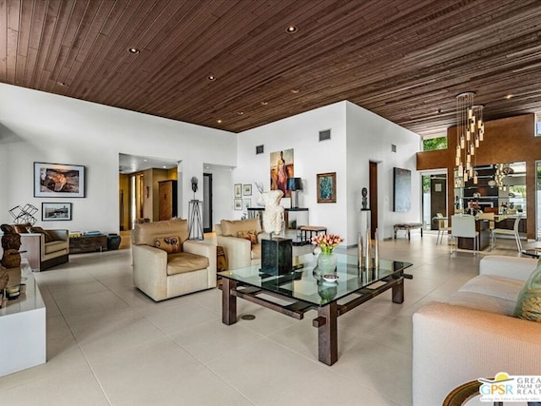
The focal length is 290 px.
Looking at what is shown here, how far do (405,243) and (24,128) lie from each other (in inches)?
374

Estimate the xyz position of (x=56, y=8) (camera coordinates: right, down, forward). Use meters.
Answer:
(-2.64, -2.40, 3.53)

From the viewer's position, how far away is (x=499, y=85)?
6.34 m

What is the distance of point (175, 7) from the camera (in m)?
3.52

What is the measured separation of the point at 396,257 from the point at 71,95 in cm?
789

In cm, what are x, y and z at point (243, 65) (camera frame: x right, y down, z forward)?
(-47, -238, 507)

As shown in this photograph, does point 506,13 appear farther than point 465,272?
No

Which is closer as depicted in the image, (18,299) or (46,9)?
(18,299)

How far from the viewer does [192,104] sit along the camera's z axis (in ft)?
23.4

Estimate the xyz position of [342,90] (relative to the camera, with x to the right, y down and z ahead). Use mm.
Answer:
(1565, -2444, 6453)

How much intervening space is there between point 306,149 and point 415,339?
22.5 ft

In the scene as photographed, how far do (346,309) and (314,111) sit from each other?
6410mm

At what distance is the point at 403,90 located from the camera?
6531mm

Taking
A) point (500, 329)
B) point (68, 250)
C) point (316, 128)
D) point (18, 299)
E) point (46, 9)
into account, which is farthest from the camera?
point (316, 128)

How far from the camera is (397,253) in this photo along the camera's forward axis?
258 inches

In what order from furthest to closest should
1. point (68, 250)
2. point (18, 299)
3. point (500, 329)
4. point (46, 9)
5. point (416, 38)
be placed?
point (68, 250) > point (416, 38) > point (46, 9) > point (18, 299) > point (500, 329)

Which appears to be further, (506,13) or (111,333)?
(506,13)

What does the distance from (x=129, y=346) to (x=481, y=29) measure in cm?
570

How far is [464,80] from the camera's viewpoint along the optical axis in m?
6.02

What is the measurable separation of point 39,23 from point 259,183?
634cm

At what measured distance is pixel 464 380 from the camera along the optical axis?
1310 millimetres

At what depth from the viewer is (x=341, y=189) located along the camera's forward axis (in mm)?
7259

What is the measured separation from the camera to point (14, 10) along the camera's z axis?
140 inches
